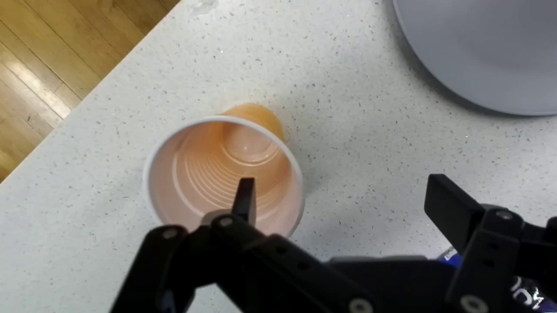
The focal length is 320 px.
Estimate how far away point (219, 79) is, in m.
0.275
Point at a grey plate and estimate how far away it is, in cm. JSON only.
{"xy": [482, 41], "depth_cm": 25.4}
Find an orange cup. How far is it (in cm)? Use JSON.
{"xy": [227, 148], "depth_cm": 29.6}
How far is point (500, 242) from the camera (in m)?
0.090
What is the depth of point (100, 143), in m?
0.300
